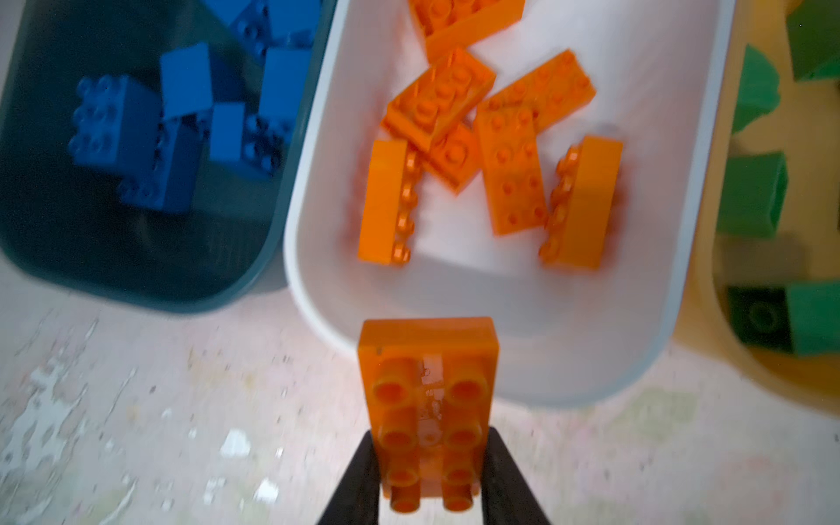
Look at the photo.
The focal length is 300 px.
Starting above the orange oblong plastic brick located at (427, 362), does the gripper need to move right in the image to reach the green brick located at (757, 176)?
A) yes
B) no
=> A) yes
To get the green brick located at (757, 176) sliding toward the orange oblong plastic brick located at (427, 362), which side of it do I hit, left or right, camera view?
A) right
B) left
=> A) right
